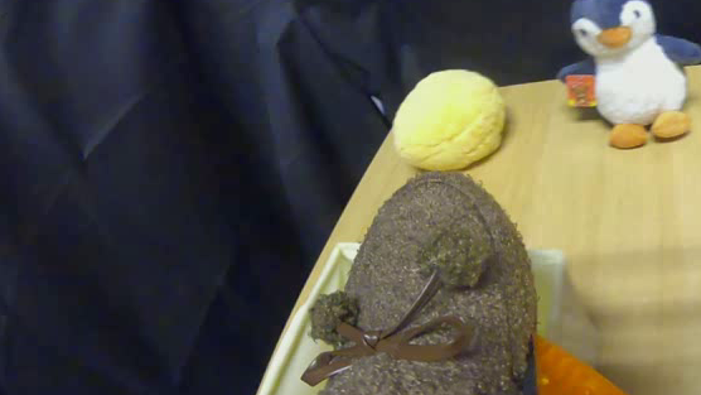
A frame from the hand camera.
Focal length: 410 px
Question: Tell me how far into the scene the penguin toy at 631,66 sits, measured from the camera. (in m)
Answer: Maybe 0.373 meters.

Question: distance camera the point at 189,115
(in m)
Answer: 0.858 meters from the camera.

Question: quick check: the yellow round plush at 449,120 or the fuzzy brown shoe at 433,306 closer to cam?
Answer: The nearer one is the fuzzy brown shoe.

